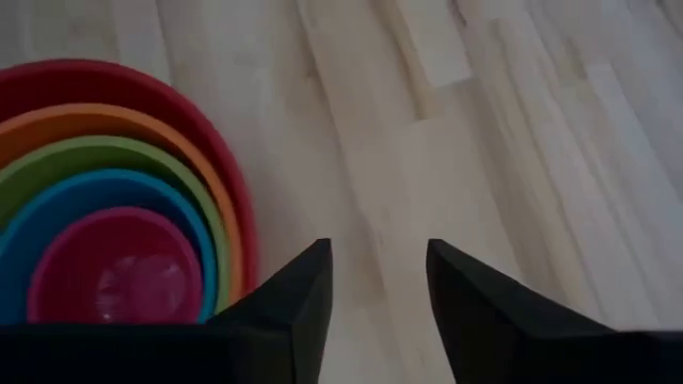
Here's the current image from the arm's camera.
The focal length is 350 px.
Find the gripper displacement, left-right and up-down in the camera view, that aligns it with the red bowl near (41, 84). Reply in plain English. In the wrist camera view, aligning the jaws with the red bowl near (41, 84) takes a move of 0.209 m to the left and 0.044 m up.
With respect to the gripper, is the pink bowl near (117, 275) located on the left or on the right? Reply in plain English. The side of the gripper that the pink bowl near (117, 275) is on is the left.
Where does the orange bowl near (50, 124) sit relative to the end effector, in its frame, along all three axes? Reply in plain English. The move that takes the tool tip to the orange bowl near (50, 124), in its own frame, is 0.204 m to the left, 0.019 m up and 0.132 m forward.
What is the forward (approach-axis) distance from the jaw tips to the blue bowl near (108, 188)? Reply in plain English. Only counting the approach direction, the blue bowl near (108, 188) is forward of the fingertip plane by 0.132 m.
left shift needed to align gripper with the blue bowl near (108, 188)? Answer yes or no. yes
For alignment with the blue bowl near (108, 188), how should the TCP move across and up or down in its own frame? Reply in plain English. The sideways and vertical offset from the gripper's axis to the blue bowl near (108, 188) is 0.176 m to the left and 0.026 m down.
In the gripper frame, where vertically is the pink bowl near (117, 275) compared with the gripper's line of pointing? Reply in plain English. From the hand camera's perspective, the pink bowl near (117, 275) is offset from the gripper centerline by 0.094 m down.
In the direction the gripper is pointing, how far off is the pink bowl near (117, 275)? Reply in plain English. The fingertips would come level with the pink bowl near (117, 275) after a forward move of 0.125 m.
